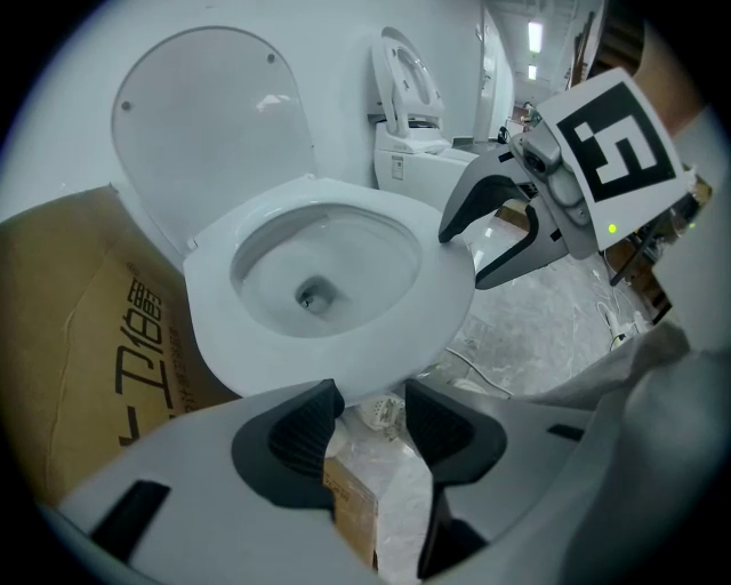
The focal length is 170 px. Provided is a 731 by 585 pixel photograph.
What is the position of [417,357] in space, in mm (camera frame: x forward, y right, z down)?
(109, 32, 43)

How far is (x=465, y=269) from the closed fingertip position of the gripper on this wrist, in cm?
13.0

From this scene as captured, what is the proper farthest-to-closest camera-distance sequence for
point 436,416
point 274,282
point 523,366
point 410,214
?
point 523,366 > point 274,282 > point 410,214 > point 436,416

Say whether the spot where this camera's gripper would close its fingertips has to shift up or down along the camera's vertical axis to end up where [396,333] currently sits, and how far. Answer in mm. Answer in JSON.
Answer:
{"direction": "up", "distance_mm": 25}

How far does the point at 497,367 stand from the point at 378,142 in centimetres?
104.2

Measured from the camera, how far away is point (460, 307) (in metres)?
0.124

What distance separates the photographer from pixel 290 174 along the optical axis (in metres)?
0.324

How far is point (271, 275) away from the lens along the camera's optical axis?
1.176 feet

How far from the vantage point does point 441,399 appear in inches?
2.54

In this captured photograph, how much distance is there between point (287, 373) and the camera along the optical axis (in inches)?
4.17

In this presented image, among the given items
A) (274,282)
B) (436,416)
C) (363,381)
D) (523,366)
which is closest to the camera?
(436,416)

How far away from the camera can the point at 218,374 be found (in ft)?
0.338

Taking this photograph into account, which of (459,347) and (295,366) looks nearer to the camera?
(295,366)

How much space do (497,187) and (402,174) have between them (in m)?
0.677

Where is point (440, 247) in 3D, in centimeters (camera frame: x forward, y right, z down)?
(18.0, 7.9, -5.1)

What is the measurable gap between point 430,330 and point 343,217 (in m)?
0.308

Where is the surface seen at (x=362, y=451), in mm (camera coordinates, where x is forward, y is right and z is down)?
(366, -17, 428)

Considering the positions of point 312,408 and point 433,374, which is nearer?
point 312,408

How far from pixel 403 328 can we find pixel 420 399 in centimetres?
5.2

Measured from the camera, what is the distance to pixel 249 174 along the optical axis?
10.33 inches

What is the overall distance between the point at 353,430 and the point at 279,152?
26.66 inches

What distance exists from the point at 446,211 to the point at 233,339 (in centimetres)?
23.5

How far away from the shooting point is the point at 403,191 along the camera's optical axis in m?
0.715

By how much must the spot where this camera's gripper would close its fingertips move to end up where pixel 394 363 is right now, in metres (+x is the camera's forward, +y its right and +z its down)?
(-0.002, 0.009, -0.007)

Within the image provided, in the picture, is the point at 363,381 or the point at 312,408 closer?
the point at 312,408

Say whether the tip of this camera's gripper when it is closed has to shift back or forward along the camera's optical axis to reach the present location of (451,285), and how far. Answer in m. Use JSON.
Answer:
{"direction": "forward", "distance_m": 0.035}

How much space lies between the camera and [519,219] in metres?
0.912
